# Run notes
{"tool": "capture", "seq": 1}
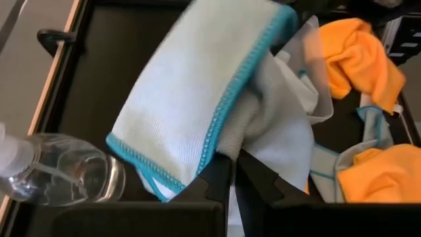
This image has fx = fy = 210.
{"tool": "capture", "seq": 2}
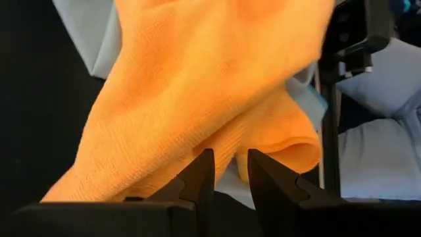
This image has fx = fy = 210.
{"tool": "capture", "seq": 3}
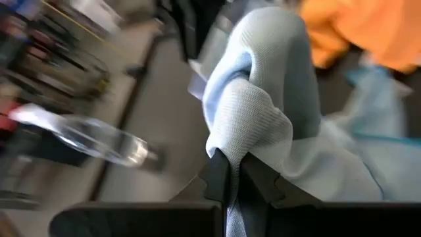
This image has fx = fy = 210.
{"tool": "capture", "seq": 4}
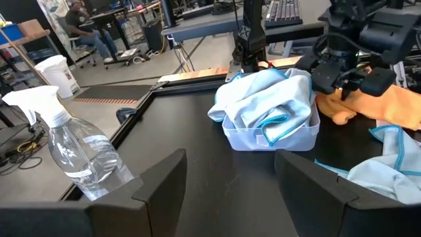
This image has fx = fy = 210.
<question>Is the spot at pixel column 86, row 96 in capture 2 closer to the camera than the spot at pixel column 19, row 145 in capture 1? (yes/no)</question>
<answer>Yes.</answer>
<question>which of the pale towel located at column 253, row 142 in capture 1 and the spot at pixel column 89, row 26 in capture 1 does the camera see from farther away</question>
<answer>The spot at pixel column 89, row 26 in capture 1.</answer>
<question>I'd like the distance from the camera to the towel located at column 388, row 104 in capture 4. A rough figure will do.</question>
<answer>0.43m.</answer>
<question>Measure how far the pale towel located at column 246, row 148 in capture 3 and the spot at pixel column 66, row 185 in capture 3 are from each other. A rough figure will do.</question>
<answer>2.91m.</answer>
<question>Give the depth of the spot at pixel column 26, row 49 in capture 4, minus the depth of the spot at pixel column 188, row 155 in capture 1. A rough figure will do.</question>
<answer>3.50m.</answer>
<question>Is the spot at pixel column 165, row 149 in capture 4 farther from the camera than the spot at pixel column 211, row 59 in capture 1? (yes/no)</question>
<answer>Yes.</answer>
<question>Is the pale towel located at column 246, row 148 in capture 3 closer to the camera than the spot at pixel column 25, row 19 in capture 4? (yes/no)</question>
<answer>Yes.</answer>
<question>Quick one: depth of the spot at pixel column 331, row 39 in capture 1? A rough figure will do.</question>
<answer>0.48m.</answer>
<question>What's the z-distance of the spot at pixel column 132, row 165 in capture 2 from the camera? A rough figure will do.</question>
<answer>0.11m.</answer>
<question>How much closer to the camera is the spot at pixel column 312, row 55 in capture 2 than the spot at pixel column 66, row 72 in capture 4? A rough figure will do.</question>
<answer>3.32m.</answer>
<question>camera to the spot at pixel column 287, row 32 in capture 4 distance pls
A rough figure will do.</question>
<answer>0.86m.</answer>
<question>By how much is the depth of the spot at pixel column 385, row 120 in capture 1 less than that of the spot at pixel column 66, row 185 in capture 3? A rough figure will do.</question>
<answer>1.94m.</answer>
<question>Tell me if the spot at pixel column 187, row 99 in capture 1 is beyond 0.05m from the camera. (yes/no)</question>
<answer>Yes.</answer>
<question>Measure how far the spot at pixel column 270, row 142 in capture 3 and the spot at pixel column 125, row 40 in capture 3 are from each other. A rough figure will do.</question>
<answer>3.67m.</answer>
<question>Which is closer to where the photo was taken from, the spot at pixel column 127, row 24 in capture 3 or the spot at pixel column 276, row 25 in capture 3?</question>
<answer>The spot at pixel column 276, row 25 in capture 3.</answer>
